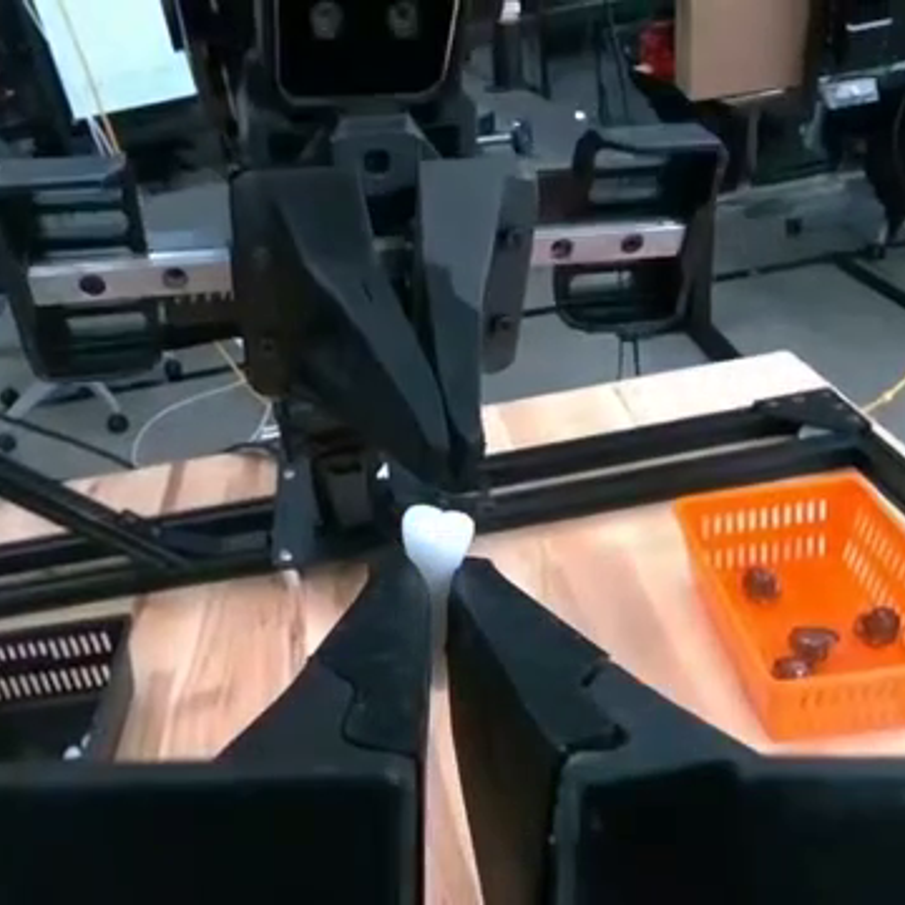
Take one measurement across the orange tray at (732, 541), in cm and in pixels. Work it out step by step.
Physical span ~ 15.2 cm
Edge pixels: (781, 484), (902, 727)
Apparent span = sqrt((902 - 781)**2 + (727 - 484)**2) = 271 px
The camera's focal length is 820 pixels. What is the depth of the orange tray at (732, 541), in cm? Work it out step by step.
Distance from the camera = focal length * physical span / apparent span = 820 * 15.2 / 271 = 46.0 cm
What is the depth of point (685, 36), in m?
2.013
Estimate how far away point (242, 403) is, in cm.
271.8
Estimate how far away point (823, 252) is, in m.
2.936
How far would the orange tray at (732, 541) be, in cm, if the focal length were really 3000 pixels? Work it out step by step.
Distance from the camera = focal length * physical span / apparent span = 3000 * 15.2 / 271 = 168.3 cm
